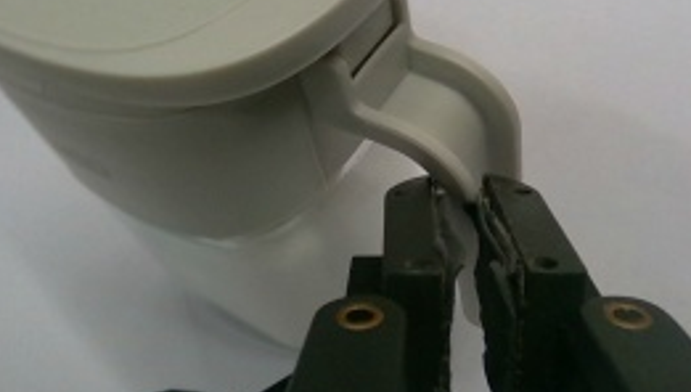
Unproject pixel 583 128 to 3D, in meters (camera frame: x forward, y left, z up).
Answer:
(0.205, -0.088, 0.025)

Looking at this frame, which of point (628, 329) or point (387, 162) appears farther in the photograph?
point (387, 162)

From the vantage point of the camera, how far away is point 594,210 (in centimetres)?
18.4

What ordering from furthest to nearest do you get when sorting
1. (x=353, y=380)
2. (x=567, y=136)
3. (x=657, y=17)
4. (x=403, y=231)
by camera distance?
1. (x=657, y=17)
2. (x=567, y=136)
3. (x=403, y=231)
4. (x=353, y=380)

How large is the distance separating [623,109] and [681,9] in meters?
0.067

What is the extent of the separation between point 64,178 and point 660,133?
0.226m

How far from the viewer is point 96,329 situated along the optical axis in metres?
0.194

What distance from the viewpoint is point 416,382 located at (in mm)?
78

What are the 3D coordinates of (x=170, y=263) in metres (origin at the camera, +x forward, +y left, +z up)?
(0.198, 0.057, -0.022)

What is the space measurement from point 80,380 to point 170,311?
0.105 feet

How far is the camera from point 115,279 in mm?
204

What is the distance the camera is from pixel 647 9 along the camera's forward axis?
0.235 m

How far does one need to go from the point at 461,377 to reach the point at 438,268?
0.313 ft

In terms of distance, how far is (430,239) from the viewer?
0.086 m

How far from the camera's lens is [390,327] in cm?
6.9

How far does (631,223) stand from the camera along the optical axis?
17.9 centimetres

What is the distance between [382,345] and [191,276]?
139 mm

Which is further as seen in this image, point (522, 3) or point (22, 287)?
point (522, 3)

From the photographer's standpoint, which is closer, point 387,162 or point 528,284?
point 528,284

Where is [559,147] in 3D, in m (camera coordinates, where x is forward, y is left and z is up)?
(0.202, -0.078, 0.018)

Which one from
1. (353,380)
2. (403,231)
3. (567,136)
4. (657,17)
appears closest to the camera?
(353,380)

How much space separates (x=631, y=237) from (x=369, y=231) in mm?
86

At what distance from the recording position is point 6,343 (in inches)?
7.78
